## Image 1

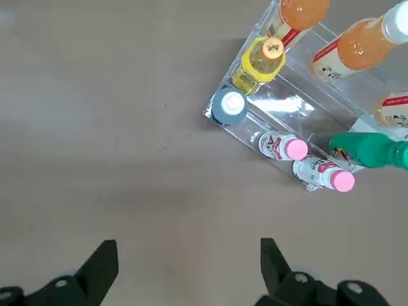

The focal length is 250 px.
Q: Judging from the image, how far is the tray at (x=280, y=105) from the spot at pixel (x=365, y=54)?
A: They're about 26.4 cm apart.
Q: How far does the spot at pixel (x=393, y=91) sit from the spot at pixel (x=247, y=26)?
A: Somewhere around 36.4 cm.
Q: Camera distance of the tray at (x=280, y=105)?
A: Looks like 57.4 cm.
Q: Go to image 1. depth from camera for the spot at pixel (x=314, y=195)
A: Depth: 66.8 cm.
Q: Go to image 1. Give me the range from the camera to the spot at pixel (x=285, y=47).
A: It's roughly 41.7 cm from the lens.
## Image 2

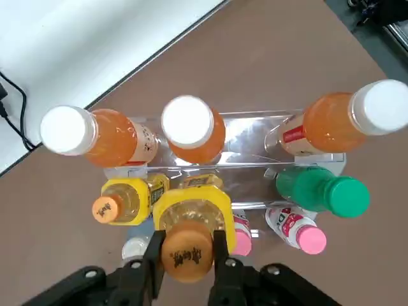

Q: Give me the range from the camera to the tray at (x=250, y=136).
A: Its depth is about 37.2 cm.
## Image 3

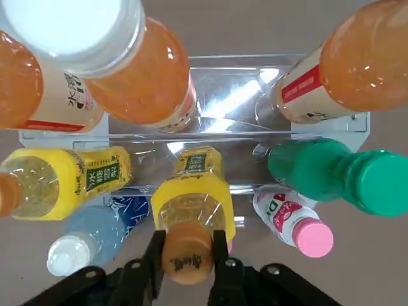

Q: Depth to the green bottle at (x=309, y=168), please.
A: About 23.4 cm from the camera.
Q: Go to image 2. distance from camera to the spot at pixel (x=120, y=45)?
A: Its depth is about 59.5 cm.
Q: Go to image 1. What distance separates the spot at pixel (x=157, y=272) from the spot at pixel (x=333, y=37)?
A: Roughly 69.7 cm in a straight line.
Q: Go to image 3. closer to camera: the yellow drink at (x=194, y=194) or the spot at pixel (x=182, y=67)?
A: That's the spot at pixel (x=182, y=67).
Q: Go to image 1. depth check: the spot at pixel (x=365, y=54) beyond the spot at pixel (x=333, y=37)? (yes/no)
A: No
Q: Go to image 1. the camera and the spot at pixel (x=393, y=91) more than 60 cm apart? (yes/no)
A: No
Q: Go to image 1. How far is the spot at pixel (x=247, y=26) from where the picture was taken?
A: That's 62.5 cm.
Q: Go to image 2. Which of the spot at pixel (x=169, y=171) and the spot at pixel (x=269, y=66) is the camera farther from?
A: the spot at pixel (x=269, y=66)
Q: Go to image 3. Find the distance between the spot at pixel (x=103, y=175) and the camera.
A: I'd estimate 26.9 cm.
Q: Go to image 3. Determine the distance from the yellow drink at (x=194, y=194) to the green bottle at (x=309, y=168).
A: About 12.3 cm apart.
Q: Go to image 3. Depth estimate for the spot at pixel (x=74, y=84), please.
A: Around 20.4 cm.
